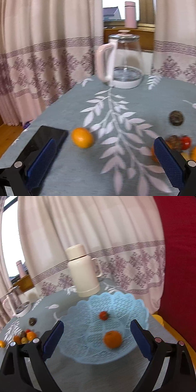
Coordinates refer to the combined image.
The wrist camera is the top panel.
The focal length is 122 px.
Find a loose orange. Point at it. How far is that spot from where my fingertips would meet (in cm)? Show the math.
Where the fingertips would meet: at (103, 136), depth: about 13.1 cm
Loose orange: at (82, 137), depth: about 21.9 cm
Ahead = object depth - fingertip depth = 21.9 - 13.1 = 8.8 cm
Right of the fingertips: about -4.0 cm
Down from the fingertips: about 2.7 cm
Distance = sqrt(ahead^2 + right^2 + down^2) = sqrt(8.8^2 + (-4.0)^2 + 2.7^2) = 10.0 cm
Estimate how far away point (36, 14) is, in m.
0.511
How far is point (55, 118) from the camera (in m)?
0.298
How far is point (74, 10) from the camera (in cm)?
48.8
